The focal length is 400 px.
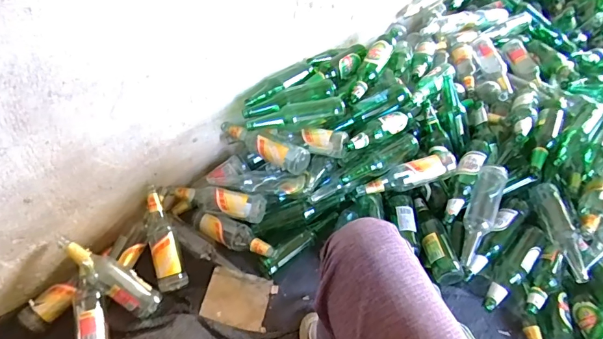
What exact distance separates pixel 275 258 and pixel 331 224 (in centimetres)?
19.3

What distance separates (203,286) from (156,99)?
46.6 centimetres

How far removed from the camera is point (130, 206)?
1.012 m

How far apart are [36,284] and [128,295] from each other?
8.68 inches

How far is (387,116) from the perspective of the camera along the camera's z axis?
1.076 m

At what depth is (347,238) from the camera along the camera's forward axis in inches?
20.37

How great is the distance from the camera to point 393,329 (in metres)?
0.459

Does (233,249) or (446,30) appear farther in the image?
(446,30)

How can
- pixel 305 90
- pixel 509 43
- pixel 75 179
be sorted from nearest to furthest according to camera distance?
pixel 75 179 < pixel 305 90 < pixel 509 43

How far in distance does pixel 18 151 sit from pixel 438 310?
74.4 cm

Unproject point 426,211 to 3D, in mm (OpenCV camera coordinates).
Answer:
(331, 111, 1069)

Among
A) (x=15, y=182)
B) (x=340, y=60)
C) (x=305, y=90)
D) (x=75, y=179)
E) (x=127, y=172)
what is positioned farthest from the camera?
(x=340, y=60)

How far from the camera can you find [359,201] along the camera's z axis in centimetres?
112.7

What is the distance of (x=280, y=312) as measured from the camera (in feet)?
3.241

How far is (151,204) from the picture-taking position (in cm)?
101.2

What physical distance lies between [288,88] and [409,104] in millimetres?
337

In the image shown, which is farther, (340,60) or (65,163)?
(340,60)

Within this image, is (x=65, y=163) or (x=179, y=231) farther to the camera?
(x=179, y=231)

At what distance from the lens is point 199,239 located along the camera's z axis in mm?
1037

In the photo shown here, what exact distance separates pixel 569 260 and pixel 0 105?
1.208 metres

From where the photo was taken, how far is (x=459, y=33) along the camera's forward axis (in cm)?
148.3

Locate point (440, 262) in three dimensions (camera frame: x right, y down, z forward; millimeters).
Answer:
(335, 224, 970)

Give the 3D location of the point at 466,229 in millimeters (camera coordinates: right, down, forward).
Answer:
(412, 150, 1006)
